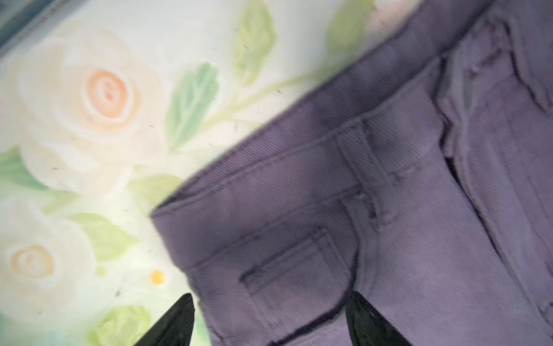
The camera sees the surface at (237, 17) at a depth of 10.3 cm.
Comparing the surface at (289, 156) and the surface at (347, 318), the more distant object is the surface at (289, 156).
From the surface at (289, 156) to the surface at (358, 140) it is 3.7 cm.
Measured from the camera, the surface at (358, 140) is 10.2 cm away.
